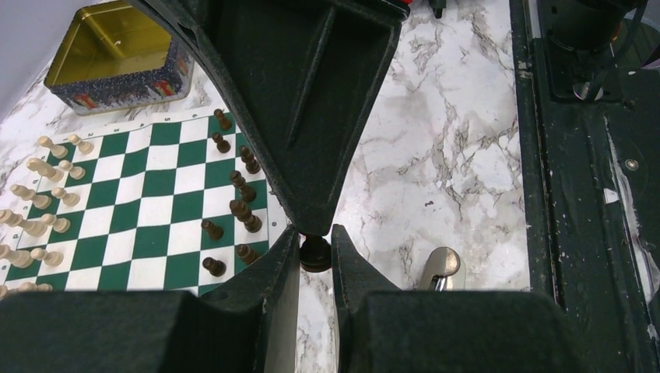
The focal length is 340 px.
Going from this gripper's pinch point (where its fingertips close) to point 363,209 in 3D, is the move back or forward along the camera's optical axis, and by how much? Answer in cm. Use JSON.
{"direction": "forward", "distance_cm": 20.5}

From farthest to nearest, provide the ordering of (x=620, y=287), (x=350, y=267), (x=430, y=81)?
1. (x=430, y=81)
2. (x=620, y=287)
3. (x=350, y=267)

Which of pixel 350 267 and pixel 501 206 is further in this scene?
pixel 501 206

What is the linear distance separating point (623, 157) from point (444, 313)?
0.42 meters

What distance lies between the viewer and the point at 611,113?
1.200ft

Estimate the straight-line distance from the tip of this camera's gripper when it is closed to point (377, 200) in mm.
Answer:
214

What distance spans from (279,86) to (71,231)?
1.314ft

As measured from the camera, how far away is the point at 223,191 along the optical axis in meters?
0.38

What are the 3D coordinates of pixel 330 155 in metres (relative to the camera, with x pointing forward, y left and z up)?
(0.122, 0.001, 0.013)

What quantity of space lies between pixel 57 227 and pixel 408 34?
502 mm

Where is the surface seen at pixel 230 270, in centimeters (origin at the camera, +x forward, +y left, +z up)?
(33.8, 10.3, -8.1)

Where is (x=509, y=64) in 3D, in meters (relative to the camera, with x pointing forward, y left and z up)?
(0.421, -0.222, 0.159)

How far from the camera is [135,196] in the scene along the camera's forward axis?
393 mm

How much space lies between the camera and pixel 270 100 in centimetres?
11.2

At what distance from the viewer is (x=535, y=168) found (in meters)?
0.35

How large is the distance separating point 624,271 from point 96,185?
0.56 m

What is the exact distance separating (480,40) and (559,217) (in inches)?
10.21

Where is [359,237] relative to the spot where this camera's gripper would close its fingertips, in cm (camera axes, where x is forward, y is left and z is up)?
(19.1, -3.4, -2.8)

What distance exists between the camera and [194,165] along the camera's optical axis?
0.41 m

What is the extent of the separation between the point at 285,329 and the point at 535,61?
470mm

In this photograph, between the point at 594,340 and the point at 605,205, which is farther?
the point at 605,205

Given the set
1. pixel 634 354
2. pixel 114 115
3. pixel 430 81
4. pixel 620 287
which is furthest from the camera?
pixel 114 115

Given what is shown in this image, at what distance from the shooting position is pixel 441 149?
1.235 feet

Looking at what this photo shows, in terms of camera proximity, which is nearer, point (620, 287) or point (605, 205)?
point (620, 287)

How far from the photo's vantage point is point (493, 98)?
1.314ft

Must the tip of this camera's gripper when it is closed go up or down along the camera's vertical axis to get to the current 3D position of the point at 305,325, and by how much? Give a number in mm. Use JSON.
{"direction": "down", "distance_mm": 105}

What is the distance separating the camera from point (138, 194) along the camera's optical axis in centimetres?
39.4
